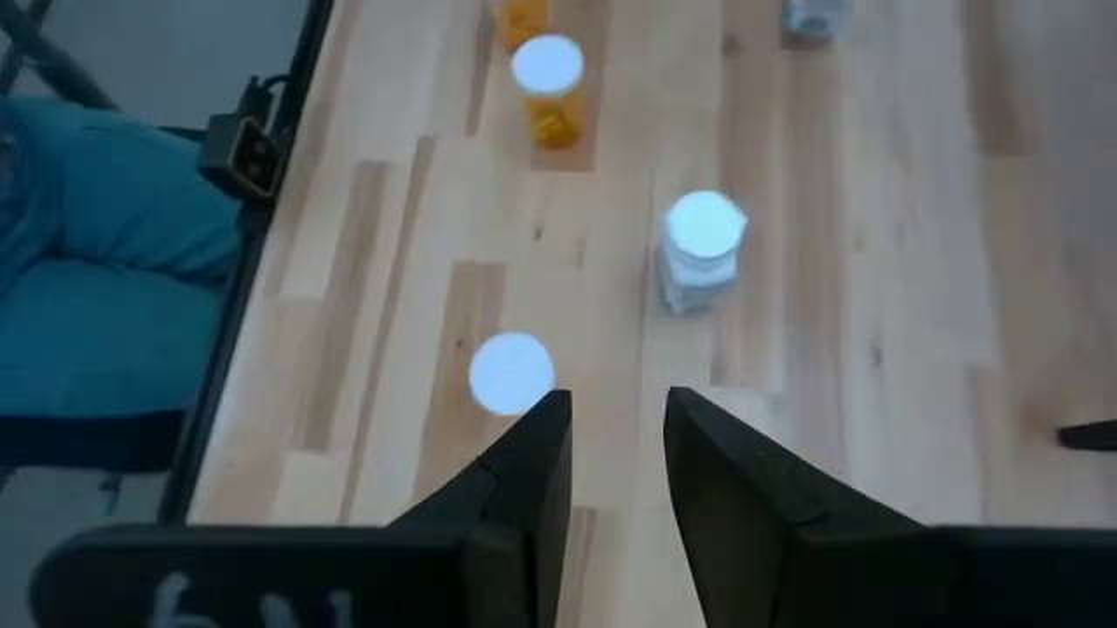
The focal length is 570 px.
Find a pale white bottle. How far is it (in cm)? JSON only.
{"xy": [704, 220], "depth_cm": 30.0}
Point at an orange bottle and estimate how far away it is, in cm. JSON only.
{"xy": [548, 63], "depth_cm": 36.0}
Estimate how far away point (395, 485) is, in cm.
35.3
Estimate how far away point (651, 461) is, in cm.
34.6
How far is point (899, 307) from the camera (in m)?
0.362
